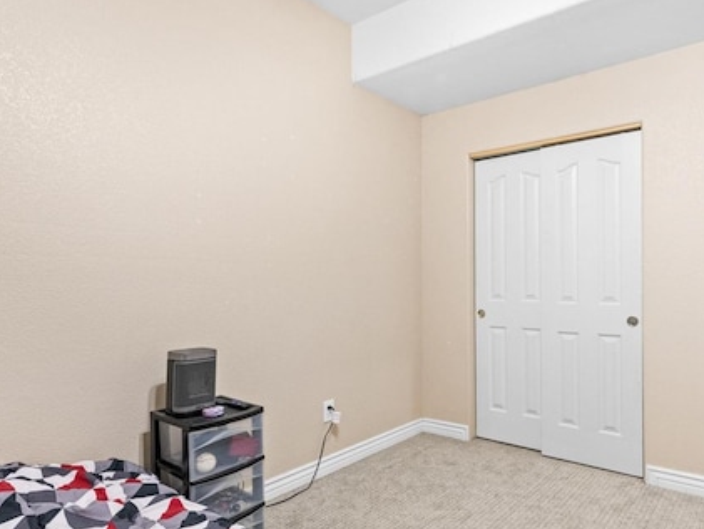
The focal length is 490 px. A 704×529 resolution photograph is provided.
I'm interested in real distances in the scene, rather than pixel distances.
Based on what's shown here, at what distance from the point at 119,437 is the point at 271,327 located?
83 cm

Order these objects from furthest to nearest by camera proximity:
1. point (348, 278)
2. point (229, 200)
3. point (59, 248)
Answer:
point (348, 278) > point (229, 200) > point (59, 248)

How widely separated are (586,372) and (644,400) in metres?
0.37

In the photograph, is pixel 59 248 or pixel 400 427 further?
pixel 400 427

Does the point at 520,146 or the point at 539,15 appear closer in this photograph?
the point at 539,15

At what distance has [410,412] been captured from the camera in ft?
11.5

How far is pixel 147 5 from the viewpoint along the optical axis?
223 centimetres

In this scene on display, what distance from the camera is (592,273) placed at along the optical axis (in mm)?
2809

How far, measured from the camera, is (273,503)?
2567mm

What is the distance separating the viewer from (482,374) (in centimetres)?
338

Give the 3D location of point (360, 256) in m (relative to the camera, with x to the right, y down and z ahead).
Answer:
(0.07, -0.05, 3.16)

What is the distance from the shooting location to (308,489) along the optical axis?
270 cm

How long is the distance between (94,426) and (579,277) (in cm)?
261

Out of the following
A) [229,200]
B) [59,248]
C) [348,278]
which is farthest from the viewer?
[348,278]

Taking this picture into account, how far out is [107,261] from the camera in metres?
2.10

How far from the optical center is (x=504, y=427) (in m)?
3.25

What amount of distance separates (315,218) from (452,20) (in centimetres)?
133

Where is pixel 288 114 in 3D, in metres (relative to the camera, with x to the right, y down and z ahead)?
(-0.33, -0.82, 2.75)

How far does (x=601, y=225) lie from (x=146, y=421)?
8.53 ft

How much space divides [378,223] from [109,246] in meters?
1.67

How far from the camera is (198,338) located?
7.74 feet

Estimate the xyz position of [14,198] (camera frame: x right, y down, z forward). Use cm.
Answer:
(-116, -23, 189)
